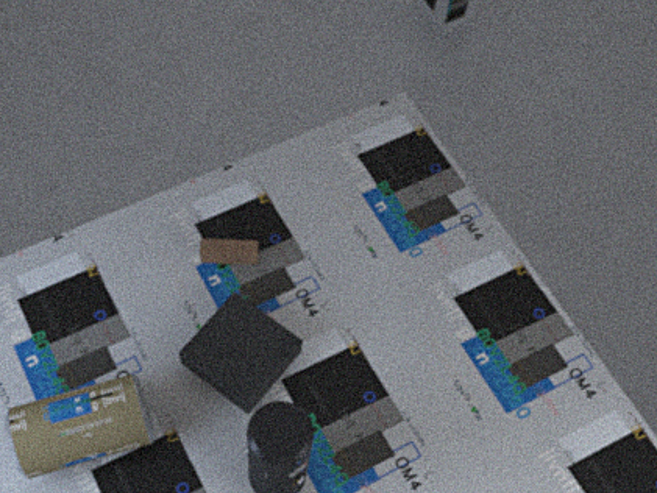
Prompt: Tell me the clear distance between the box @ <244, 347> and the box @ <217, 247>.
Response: around 0.046 m

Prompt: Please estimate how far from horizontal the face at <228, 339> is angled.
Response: around 0 degrees

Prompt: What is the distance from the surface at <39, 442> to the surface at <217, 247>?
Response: around 0.266 m

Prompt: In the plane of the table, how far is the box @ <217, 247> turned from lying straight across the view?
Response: around 1 degree

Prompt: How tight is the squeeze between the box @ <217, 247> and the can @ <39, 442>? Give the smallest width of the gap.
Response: around 0.151 m

